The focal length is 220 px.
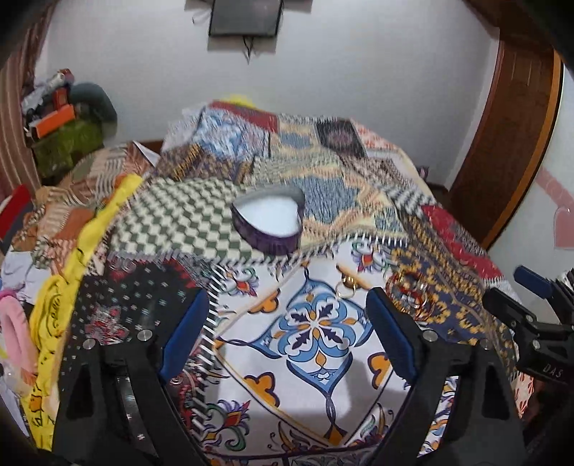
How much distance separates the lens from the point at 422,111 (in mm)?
1324

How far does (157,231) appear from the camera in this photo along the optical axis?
263 mm

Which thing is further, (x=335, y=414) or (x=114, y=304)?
(x=114, y=304)

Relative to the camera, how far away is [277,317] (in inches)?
7.61

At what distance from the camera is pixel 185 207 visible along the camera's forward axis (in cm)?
29.3

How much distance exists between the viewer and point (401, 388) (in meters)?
0.109

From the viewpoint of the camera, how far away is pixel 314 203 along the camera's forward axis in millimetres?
338

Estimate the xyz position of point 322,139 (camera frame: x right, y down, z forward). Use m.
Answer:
(0.121, -0.318, 0.712)

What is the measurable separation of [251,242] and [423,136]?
1.885 m

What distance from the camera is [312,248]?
0.270 meters

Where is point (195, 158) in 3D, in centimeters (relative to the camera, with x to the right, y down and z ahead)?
(-19.8, -15.7, 42.7)

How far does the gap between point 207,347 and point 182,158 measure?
1.302 feet

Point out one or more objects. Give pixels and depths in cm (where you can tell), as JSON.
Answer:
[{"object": "purple heart-shaped box", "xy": [267, 220], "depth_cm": 27.7}, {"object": "small gold ring", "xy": [346, 285]}, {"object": "yellow cloth", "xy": [72, 280]}]

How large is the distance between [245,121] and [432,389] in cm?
69.7

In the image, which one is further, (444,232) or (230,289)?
(444,232)

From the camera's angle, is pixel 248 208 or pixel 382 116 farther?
pixel 382 116

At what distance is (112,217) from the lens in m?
0.302

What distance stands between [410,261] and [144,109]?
1.647 meters
